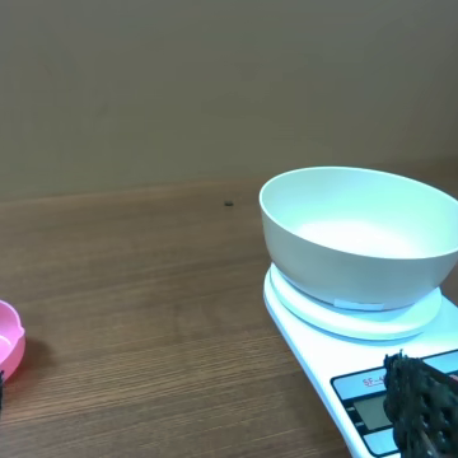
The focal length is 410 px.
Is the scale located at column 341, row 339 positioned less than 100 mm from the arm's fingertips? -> no
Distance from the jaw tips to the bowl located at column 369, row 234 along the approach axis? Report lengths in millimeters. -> 293 mm
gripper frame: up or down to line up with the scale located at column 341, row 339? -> down
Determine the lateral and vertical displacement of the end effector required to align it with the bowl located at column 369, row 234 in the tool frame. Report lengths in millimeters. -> right 166 mm, down 111 mm
